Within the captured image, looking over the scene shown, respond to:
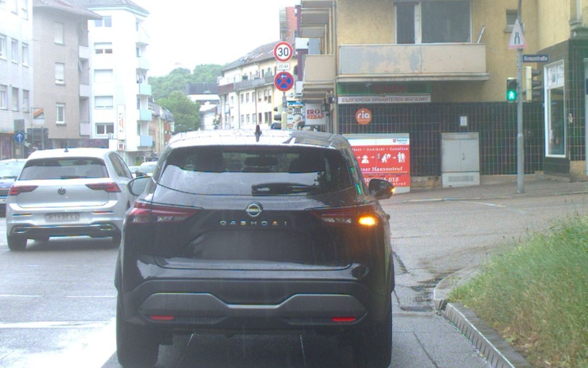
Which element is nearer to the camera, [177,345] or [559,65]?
[177,345]

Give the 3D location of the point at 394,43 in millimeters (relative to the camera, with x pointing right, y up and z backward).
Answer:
(2978, 4117, -50906)

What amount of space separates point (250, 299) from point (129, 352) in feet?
2.64

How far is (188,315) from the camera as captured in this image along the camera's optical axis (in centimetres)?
1051

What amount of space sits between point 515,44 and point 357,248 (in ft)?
139

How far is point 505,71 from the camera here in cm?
5202

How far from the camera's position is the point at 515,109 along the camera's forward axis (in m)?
52.2

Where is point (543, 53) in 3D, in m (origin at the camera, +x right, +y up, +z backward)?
(6.25, 3.23, -43.05)

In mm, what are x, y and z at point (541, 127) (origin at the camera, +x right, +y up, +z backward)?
(7518, 1714, -52184)

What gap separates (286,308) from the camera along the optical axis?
34.5 ft

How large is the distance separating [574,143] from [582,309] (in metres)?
41.5

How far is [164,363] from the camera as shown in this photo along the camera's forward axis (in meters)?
10.7

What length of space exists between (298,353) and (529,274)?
3.18m

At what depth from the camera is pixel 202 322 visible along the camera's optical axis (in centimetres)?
1061

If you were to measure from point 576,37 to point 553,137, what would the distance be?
513 cm

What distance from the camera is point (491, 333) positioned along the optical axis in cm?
1305

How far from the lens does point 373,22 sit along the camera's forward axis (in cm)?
5212

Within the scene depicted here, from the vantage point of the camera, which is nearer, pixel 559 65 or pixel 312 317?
pixel 312 317

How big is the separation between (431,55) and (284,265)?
134ft

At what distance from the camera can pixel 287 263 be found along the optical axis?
10.6 m

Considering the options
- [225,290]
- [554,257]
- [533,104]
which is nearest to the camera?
[225,290]

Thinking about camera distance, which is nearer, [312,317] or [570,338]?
[312,317]

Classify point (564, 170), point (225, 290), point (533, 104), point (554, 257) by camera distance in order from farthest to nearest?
point (564, 170)
point (533, 104)
point (554, 257)
point (225, 290)
